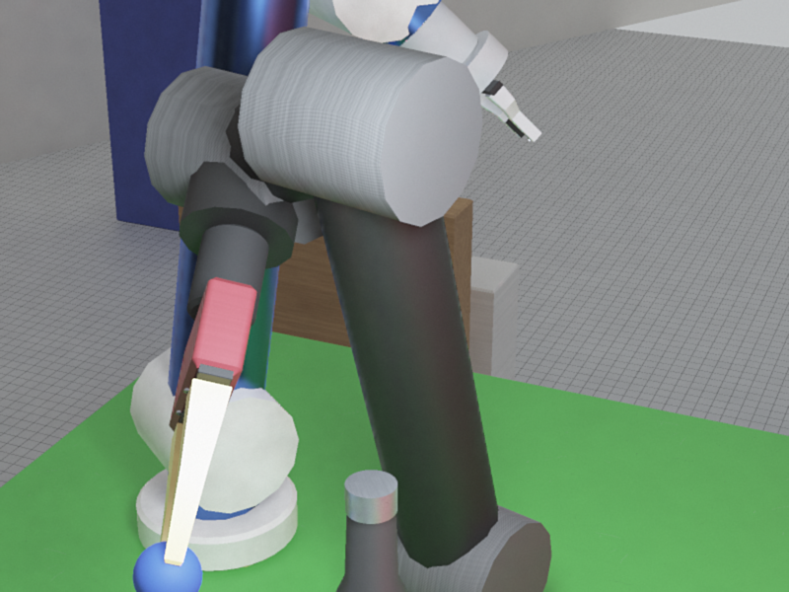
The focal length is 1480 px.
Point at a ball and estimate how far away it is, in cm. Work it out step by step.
Location: (166, 574)
Endpoints: (134, 566), (200, 566)
Span in pixels = 200 - 134 = 66 px
Actual span ≈ 3.7 cm
Distance from the camera = focal length · actual span / span in pixels = 1480 · 3.7 / 66 = 83.0 cm
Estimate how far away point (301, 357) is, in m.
1.64
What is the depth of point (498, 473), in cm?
142.1
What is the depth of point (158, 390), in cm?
127.5
